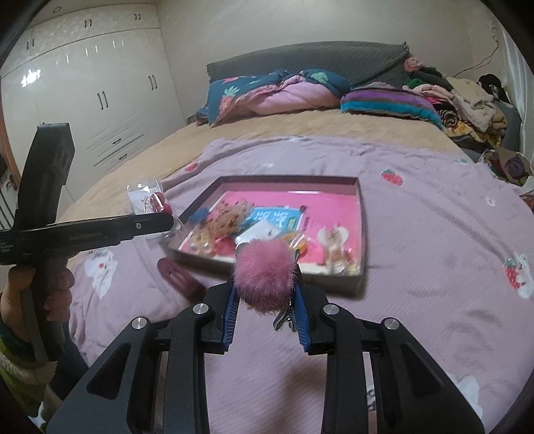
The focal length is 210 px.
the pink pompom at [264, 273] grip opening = 3.0 cm
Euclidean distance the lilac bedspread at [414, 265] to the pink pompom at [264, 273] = 23.6 cm
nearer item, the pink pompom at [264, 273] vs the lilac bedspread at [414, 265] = the pink pompom
